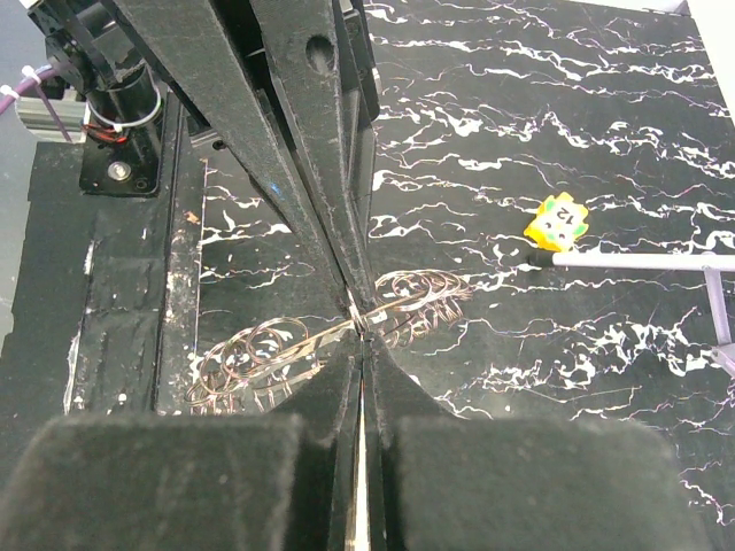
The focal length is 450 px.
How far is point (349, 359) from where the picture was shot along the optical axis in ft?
0.371

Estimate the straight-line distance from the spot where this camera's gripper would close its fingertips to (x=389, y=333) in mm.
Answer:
288

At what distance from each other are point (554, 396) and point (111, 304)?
1.393ft

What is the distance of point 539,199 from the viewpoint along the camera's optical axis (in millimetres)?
520

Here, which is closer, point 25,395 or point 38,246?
point 25,395

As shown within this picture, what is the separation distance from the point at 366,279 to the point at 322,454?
0.343ft

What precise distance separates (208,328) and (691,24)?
82.4 cm

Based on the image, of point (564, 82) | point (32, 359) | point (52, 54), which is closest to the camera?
point (52, 54)

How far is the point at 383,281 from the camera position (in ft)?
1.479

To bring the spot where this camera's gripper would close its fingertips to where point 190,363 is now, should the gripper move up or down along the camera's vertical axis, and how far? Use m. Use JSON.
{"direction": "down", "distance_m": 0.054}

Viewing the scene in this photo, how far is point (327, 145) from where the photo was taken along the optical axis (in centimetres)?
12.9

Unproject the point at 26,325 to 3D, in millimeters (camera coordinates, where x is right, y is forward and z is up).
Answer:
(-288, 375, -38)

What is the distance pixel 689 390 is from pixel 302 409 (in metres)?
0.540

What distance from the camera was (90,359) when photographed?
14.89 inches

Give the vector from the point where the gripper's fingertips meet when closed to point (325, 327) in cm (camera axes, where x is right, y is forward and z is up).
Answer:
(-3.9, 27.6, -2.5)

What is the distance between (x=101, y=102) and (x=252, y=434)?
1.533ft

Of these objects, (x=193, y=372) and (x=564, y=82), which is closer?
(x=193, y=372)

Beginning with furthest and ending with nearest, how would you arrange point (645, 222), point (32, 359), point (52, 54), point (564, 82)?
point (564, 82) → point (645, 222) → point (32, 359) → point (52, 54)

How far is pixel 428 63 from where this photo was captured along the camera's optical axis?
555 mm

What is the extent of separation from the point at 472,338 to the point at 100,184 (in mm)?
388

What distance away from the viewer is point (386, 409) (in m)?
0.082

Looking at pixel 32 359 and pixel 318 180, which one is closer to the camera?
pixel 318 180

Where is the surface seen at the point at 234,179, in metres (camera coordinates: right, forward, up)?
(-0.135, 0.455, 0.102)

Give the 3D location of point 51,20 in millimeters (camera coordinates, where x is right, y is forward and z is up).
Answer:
(-229, 322, 188)

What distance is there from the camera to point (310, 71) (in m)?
0.121

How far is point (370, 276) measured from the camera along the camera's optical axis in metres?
0.150

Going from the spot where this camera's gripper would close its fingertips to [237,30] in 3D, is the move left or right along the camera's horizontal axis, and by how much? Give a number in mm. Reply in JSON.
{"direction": "left", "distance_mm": 36}
